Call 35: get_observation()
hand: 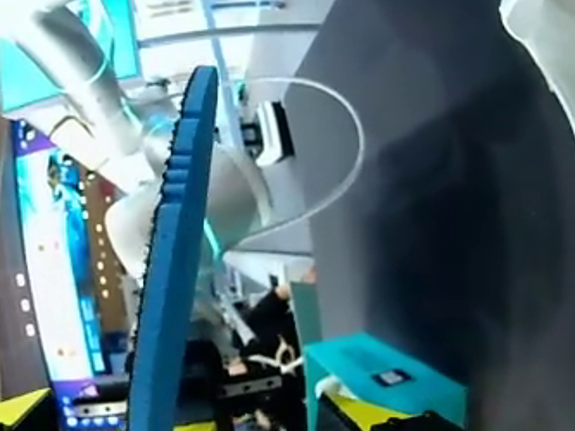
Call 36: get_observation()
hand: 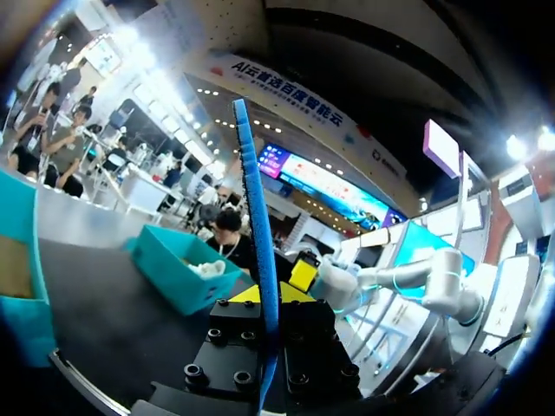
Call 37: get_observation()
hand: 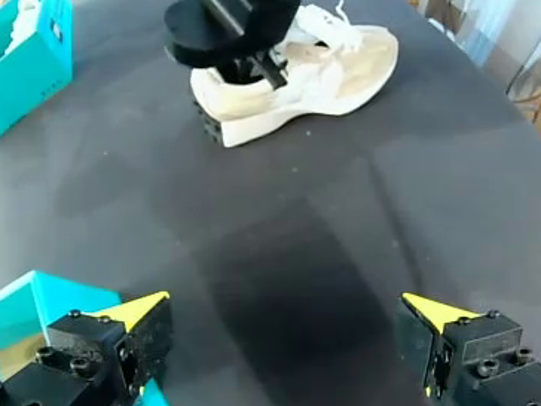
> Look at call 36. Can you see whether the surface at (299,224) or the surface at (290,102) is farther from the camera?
the surface at (299,224)
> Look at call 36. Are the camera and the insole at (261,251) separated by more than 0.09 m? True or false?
false
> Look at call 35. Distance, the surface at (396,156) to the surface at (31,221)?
6.28 m
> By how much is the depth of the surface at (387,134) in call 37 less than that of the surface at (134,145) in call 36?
3.85 m
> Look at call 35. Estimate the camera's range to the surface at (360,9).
0.54 m
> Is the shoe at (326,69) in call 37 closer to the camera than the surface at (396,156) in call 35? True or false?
true
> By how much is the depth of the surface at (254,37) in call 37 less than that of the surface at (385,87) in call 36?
2.62 m
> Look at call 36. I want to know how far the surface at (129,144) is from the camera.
4.03 m
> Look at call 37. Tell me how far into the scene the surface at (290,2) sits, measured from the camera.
0.22 m
